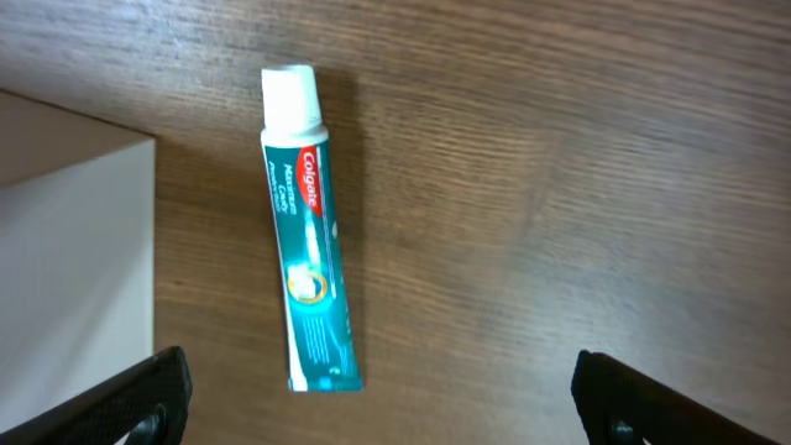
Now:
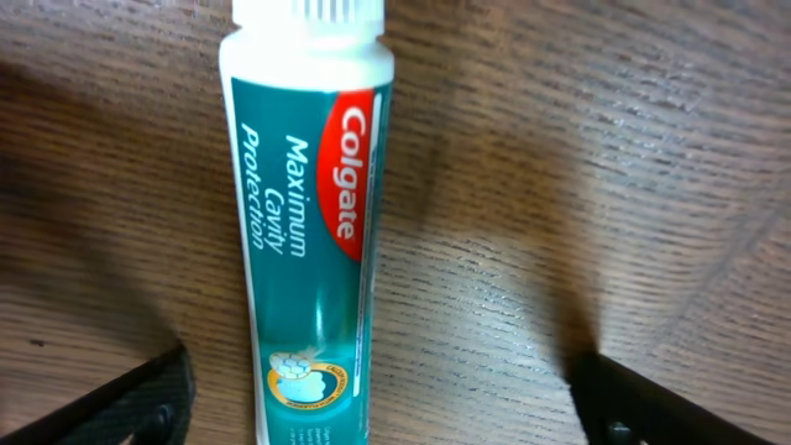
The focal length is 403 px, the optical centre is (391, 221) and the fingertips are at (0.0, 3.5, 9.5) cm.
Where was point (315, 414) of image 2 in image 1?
[313, 306]
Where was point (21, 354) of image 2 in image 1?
[170, 291]
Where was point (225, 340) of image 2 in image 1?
[270, 277]
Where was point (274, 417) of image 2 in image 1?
[293, 309]
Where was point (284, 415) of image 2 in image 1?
[298, 308]
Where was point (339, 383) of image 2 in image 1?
[322, 286]
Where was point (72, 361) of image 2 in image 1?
[193, 295]
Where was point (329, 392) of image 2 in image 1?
[318, 291]
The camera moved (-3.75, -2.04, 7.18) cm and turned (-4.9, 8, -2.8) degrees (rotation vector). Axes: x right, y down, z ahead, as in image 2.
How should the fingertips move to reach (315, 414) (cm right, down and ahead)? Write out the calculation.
In image 1: (313, 306)
Lens distortion: small
Corrected for the turn = (313, 306) rotated by (4.9, -8, 2.8) degrees = (251, 268)
Shift in y = 268 - 414 = -146 px
Pixels from centre = 268 - 221 = 47 px
Depth = (focal length * move down - pixels from centre * move ahead) / shift = (403 * (-2.04) - 47 * 7.18) / (-146) = (-822.12 - 337.46) / (-146) = -1159.58 / (-146) = 7.9 cm
Right of the camera = (x - centre x) * depth / focal length = (315 - 391) * 7.9 / 403 = -1.5 cm
Down from the camera = (y - centre y) * depth / focal length = (414 - 221) * 7.9 / 403 = 3.8 cm
Offset = (right, down, depth) - fingertips = (-1.5, 3.8, 7.9) - (0.0, 3.5, 9.5) = (-1.5, 0.3, -1.6) cm
Between the fingers? yes
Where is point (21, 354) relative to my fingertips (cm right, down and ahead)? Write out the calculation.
In image 1: (170, 291)
Lens distortion: small
Corrected for the turn = (170, 291) rotated by (4.9, -8, 2.8) degrees = (90, 248)
Shift in y = 248 - 354 = -106 px
Pixels from centre = 248 - 221 = 27 px
Depth = (focal length * move down - pixels from centre * move ahead) / shift = (403 * (-2.04) - 27 * 7.18) / (-106) = (-822.12 - 193.86) / (-106) = -1015.98 / (-106) = 9.6 cm
Right of the camera ~ -9.0 cm
Down from the camera ~ 3.2 cm
Offset = (right, down, depth) - fingertips = (-9.0, 3.2, 9.6) - (0.0, 3.5, 9.5) = (-9.0, -0.3, 0.1) cm
Between the fingers? no
